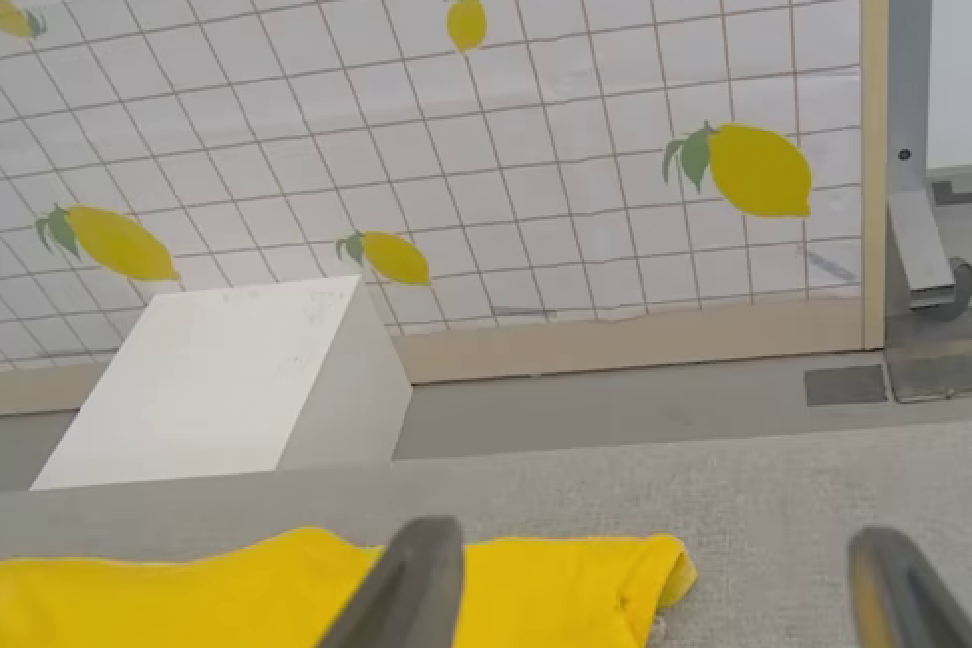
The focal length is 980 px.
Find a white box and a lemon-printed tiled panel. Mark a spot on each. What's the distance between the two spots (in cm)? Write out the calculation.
White box: pixel (225, 388), depth ≈ 81.6 cm
Lemon-printed tiled panel: pixel (146, 46), depth ≈ 75.4 cm
Offset across the image ≈ 26.5 cm
Depth offset = 81.6 − 75.4 = 6.2 cm
Straight-line distance = √(offset across the image² + depth offset²) = √(26.5² + 6.2²) = 27.2 cm
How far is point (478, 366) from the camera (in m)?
0.971
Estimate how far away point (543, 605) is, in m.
0.323
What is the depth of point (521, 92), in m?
0.758
